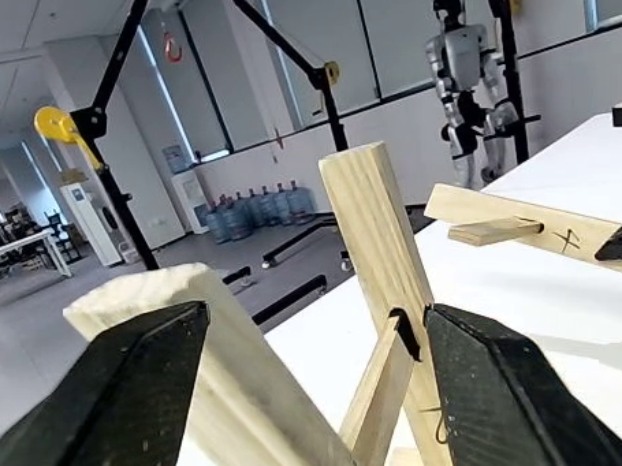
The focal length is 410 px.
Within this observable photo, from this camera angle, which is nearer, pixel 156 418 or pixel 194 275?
pixel 156 418

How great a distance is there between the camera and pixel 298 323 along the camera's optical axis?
0.591m

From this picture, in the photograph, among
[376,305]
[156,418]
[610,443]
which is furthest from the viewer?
[376,305]

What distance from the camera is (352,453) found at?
12.5 centimetres

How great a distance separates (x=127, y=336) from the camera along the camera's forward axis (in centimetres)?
7.4

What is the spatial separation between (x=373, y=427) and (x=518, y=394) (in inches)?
4.04

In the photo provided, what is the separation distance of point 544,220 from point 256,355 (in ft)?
1.011

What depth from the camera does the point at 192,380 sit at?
0.087 metres

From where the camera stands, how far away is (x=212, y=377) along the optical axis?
100 millimetres

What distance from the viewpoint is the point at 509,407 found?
5.9cm

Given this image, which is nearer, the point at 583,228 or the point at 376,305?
the point at 376,305

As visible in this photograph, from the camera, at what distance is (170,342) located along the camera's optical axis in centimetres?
7.9

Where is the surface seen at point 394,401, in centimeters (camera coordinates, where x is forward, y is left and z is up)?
(16.9, -3.6, -7.2)

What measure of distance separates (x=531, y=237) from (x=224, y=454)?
31.7 centimetres

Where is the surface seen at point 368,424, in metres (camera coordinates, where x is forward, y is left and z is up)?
(0.145, -0.021, -0.070)

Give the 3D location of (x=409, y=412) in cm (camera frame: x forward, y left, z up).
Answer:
(21.9, -5.5, -10.0)

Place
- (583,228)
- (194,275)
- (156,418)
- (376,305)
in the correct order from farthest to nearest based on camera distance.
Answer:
(583,228), (376,305), (194,275), (156,418)

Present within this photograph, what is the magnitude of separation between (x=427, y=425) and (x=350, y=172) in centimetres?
14.4

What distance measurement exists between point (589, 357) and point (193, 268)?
0.373 meters

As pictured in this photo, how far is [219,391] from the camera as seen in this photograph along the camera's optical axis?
0.101 m

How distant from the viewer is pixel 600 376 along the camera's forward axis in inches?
12.48

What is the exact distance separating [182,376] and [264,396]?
0.028 metres
